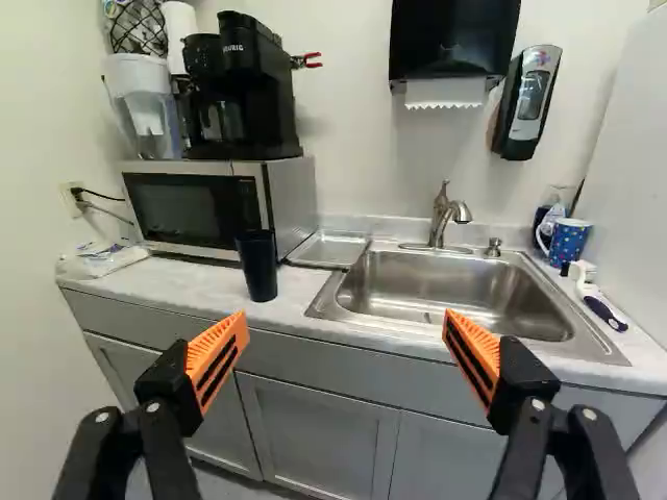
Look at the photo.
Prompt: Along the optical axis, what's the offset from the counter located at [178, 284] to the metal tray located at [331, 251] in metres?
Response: 0.218

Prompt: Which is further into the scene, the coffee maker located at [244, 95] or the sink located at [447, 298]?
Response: sink

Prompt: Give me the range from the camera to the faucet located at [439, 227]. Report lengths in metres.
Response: 0.862

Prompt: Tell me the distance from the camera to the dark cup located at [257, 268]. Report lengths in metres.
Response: 0.586

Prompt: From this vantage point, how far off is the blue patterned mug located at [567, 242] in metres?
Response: 0.732

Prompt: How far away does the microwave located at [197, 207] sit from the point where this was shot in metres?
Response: 0.731

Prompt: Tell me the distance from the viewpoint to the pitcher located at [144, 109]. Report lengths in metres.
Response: 0.698

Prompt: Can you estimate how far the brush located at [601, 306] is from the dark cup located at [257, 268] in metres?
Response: 0.788

